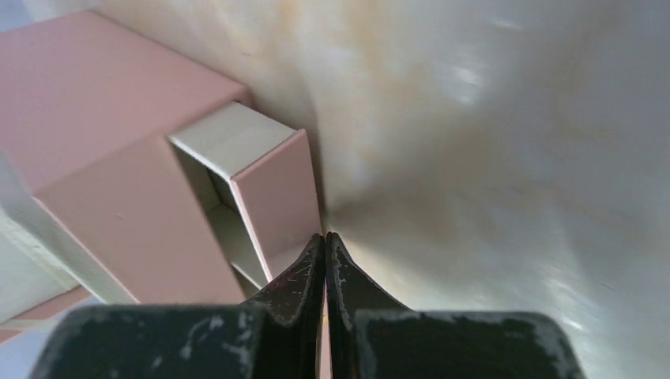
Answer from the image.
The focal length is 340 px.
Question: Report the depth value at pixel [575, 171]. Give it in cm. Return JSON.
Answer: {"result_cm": 6.5}

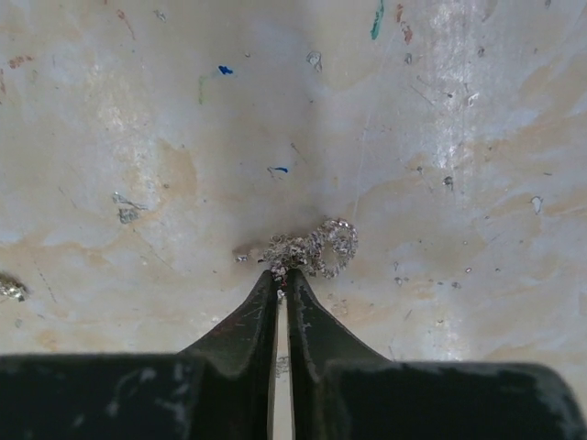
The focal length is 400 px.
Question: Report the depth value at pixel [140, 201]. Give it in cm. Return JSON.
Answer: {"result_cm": 13.8}

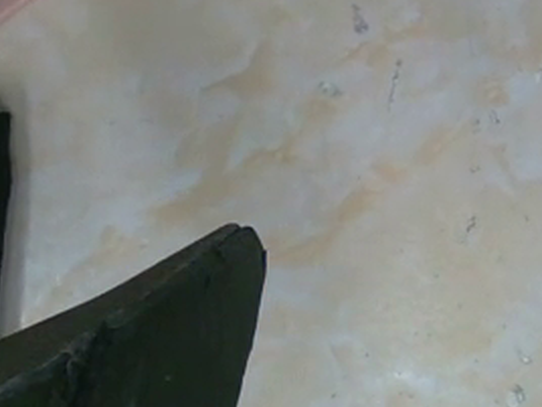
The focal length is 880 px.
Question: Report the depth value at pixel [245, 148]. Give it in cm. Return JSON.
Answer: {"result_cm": 30.8}

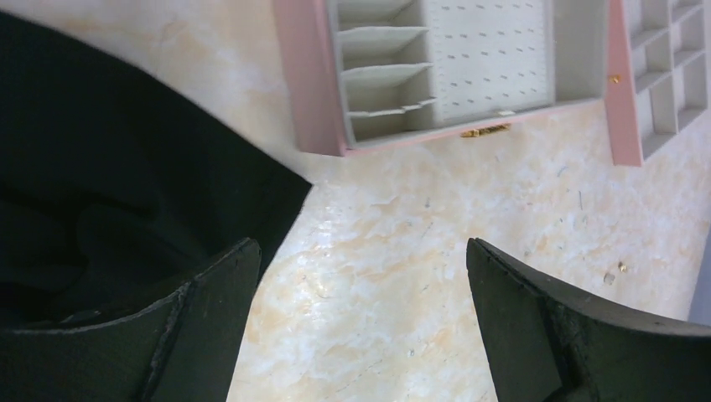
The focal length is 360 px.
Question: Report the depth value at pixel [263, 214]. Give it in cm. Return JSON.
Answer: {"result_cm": 25.1}

